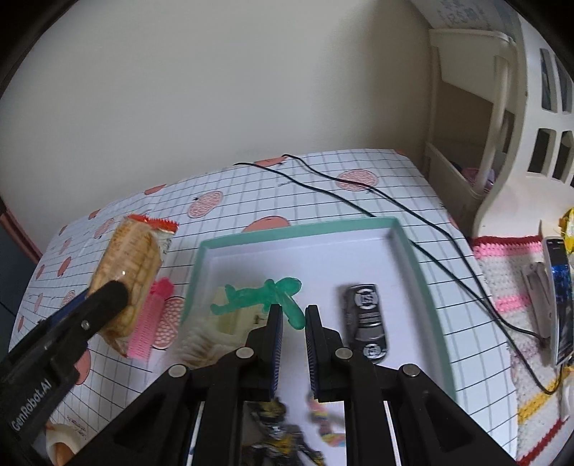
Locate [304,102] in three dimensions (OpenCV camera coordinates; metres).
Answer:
(0.026, -0.295, 0.361)

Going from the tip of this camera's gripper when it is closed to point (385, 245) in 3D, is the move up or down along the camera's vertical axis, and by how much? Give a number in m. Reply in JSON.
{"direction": "up", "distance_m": 0.045}

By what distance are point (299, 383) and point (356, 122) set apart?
461 millimetres

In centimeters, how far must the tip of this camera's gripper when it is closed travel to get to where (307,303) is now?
8.3

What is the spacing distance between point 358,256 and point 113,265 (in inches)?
8.95

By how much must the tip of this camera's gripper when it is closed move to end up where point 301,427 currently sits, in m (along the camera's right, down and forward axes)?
(0.007, 0.104, 0.008)

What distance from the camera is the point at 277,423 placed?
119 millimetres

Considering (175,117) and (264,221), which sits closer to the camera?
(264,221)

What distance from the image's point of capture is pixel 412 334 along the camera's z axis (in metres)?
0.17

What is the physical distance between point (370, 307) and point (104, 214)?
667 mm

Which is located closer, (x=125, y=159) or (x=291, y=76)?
(x=291, y=76)

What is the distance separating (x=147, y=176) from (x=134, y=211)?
11.8 centimetres

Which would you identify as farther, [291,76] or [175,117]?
[175,117]

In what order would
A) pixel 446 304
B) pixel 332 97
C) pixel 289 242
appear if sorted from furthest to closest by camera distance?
pixel 332 97
pixel 289 242
pixel 446 304

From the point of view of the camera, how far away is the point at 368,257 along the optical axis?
0.23m

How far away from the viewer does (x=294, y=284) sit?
14.0cm

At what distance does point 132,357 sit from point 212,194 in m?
0.30

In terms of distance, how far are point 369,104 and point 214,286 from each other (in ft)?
1.43

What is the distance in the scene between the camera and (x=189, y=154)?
0.43 metres

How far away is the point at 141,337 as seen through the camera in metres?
0.19

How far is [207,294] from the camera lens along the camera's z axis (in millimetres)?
234

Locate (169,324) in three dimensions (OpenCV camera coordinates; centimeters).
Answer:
(-14.0, 8.2, 21.9)

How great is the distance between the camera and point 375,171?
13.43 inches

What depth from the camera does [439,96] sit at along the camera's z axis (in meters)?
0.29

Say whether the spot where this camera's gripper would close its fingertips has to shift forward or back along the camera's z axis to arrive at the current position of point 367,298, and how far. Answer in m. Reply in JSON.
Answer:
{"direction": "forward", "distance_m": 0.043}

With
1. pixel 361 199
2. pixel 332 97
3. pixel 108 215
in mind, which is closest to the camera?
pixel 361 199

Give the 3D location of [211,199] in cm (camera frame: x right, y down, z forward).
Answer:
(-13.9, -9.5, 36.3)
